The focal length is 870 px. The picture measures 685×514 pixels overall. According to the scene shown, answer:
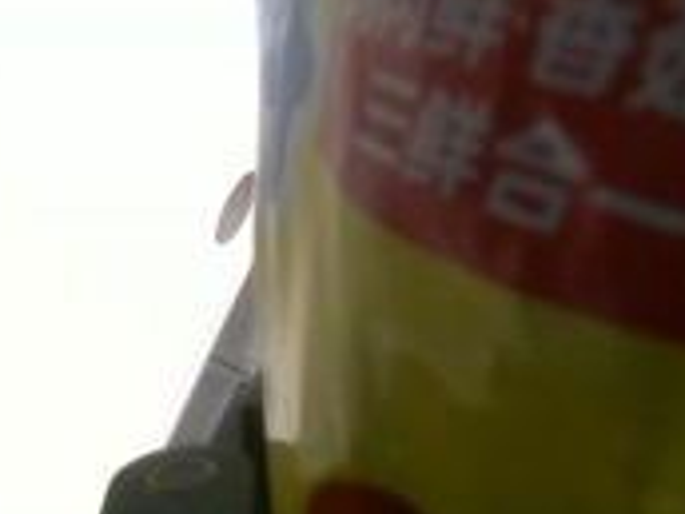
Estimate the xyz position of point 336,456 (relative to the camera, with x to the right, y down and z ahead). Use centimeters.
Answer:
(0.0, 1.5, 6.6)

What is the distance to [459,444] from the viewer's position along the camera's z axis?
0.058m

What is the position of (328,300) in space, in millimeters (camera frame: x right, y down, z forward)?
(-1, 3, 64)

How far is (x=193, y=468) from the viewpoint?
0.084 m

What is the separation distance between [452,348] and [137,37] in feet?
1.111

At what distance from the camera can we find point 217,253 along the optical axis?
0.599 m

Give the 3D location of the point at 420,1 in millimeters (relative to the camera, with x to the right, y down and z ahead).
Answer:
(5, -16, 53)

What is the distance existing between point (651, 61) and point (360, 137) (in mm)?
20

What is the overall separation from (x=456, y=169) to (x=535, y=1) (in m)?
0.011

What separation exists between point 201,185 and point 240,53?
0.081m

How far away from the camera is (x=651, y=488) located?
0.170 feet

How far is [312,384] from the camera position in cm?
6.7

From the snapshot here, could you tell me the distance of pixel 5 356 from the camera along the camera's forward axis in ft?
1.293

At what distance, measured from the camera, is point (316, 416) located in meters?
0.067

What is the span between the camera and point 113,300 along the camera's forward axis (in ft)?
1.559

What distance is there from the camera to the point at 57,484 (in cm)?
52.4

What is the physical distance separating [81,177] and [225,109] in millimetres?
128
